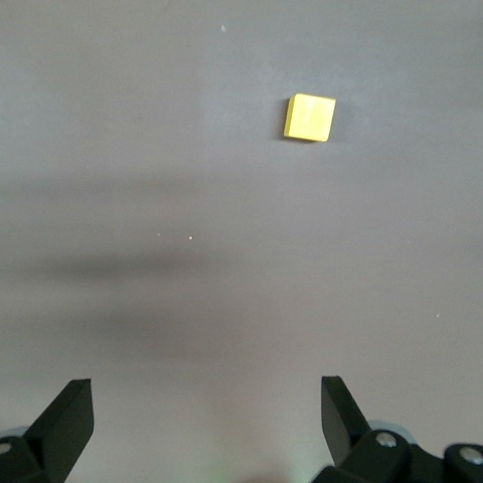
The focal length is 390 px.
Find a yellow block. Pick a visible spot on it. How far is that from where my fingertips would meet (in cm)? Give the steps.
Where the fingertips would meet: pixel (207, 384), depth: about 16.4 cm
Yellow block: pixel (309, 115), depth: about 47.0 cm
Forward = object depth - fingertip depth = 47.0 - 16.4 = 30.6 cm
Right of the fingertips: about 10.3 cm
Down from the fingertips: about -21.4 cm
Straight-line distance = sqrt(forward^2 + right^2 + down^2) = sqrt(30.6^2 + 10.3^2 + (-21.4)^2) = 38.7 cm
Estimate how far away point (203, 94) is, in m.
0.50
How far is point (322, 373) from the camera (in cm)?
61.3
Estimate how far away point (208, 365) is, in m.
0.61
